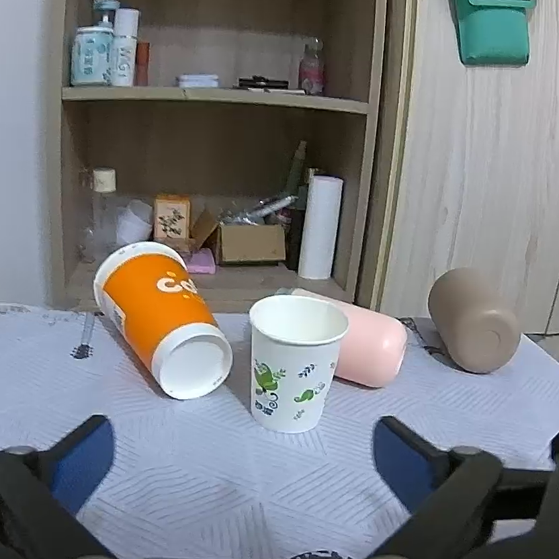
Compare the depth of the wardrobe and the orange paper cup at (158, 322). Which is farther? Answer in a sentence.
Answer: The wardrobe is further away.
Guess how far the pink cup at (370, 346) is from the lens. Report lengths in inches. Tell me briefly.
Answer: About 15.4 in from the camera.
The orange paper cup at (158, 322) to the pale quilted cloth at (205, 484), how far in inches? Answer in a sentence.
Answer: The distance is about 5.0 in.
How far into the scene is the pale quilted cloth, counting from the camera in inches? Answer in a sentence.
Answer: It's roughly 11.5 in from the lens.
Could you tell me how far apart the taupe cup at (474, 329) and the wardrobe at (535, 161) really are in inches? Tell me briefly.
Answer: Around 19.0 in.
